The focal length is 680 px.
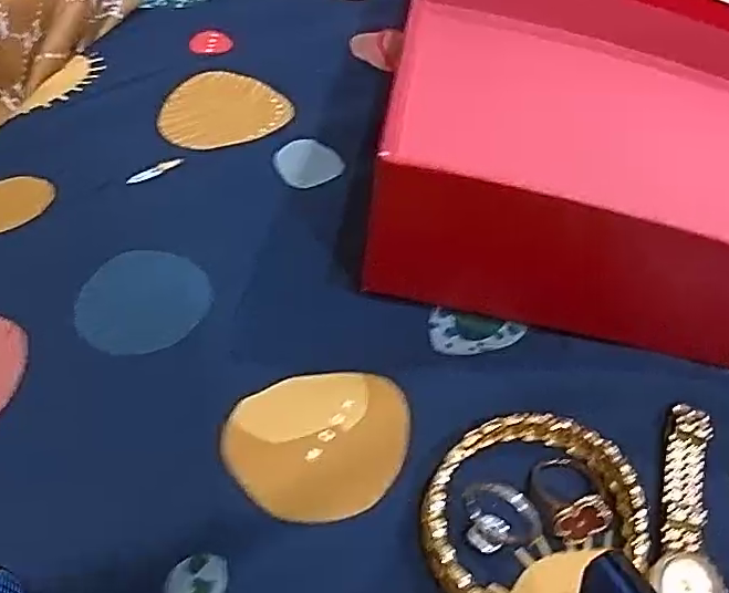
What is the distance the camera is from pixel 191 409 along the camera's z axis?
17.1 cm

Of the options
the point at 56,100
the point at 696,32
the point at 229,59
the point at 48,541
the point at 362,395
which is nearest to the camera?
the point at 48,541

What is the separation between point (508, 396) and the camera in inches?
7.29

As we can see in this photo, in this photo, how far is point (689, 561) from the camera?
6.08 inches

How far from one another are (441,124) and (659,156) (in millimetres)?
103

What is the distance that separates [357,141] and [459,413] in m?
0.126

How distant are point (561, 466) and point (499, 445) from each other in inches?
0.71

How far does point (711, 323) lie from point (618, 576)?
0.378 feet

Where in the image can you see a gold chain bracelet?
[529, 519]

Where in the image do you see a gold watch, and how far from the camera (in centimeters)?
(684, 530), 16.2 centimeters

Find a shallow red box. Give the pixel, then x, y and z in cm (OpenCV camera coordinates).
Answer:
(529, 259), at (4.5, -1.1, 18.3)

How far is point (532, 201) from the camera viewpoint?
16.9 centimetres

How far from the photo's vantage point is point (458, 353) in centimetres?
19.4

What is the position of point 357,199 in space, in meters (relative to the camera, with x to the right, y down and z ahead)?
(-0.002, -0.034, 0.237)

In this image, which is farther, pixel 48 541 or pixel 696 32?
pixel 696 32

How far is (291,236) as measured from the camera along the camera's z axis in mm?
221

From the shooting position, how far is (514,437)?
17.7cm

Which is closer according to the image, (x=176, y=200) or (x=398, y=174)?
(x=398, y=174)

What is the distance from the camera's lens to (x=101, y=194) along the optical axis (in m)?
0.230

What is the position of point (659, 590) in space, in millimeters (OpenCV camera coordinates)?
(76, 71, 147)
